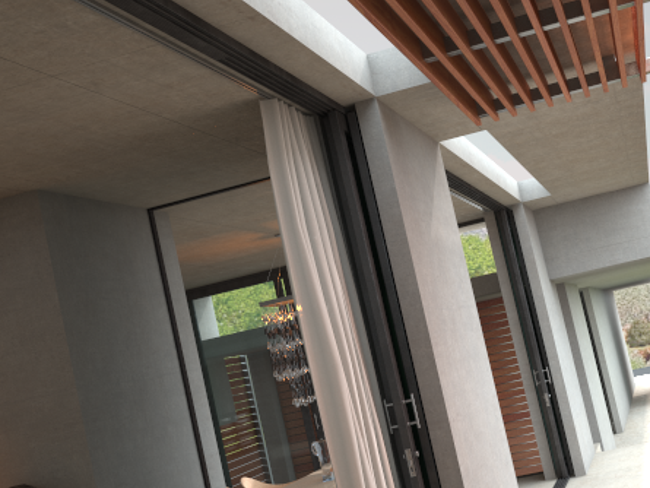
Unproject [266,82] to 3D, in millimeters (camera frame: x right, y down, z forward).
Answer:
(-281, -775, 6199)

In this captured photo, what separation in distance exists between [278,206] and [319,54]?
2.93 feet

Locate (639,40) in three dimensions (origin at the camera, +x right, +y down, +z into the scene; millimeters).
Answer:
(1555, -1009, 6401)

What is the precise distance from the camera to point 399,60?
24.0 ft

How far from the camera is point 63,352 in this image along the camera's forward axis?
7.75 meters

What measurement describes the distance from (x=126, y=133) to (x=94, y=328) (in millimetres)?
1769

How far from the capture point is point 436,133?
9.05 meters

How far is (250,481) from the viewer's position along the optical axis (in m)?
14.2

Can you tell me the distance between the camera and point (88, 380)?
789 cm

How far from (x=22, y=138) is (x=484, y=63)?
7.64ft

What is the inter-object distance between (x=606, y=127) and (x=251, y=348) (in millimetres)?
7428

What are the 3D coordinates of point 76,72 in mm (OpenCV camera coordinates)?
(-1050, -726, 5455)

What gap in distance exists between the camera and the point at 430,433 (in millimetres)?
7173

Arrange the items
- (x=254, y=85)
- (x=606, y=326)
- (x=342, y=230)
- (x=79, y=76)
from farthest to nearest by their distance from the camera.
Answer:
(x=606, y=326) → (x=342, y=230) → (x=254, y=85) → (x=79, y=76)

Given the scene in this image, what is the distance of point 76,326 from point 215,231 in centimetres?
389

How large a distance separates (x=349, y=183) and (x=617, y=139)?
16.5ft

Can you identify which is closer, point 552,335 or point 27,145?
point 27,145

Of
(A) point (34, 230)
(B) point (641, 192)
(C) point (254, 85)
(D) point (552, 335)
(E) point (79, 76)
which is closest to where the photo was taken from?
(E) point (79, 76)

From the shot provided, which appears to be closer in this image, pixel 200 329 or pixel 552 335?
pixel 552 335

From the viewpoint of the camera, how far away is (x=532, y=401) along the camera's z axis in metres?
15.2

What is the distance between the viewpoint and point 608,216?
16.4 meters

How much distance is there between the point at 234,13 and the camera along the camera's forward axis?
16.8 ft

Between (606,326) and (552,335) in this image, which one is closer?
(552,335)
